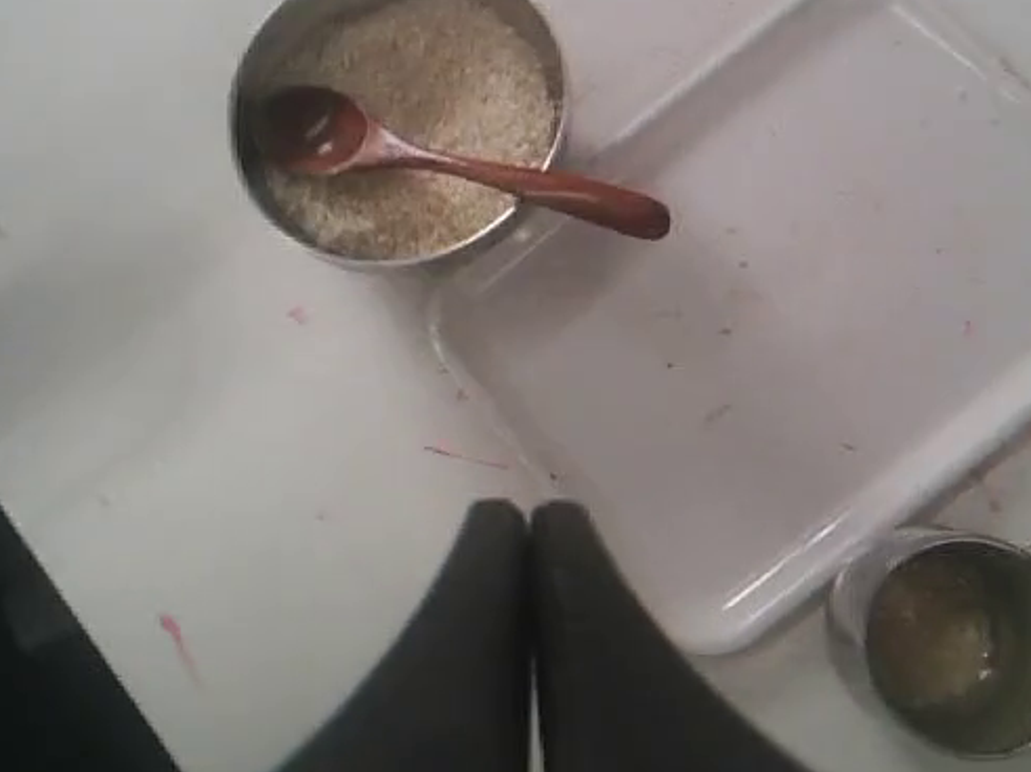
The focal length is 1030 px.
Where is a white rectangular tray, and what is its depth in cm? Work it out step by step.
Pixel: (901, 261)
Edges: (660, 104), (956, 477)
Apparent size = sqrt((956 - 660)^2 + (477 - 104)^2) = 476 px
True size: about 19.9 cm
Distance from the camera = focal length * true size / apparent size = 1030 * 19.9 / 476 = 43.1 cm
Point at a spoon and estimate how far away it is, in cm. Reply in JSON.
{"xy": [313, 131], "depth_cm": 42.9}
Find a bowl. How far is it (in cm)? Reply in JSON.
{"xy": [962, 630], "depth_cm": 37.4}
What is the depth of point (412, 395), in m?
0.439
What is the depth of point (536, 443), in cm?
42.7
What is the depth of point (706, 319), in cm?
43.3
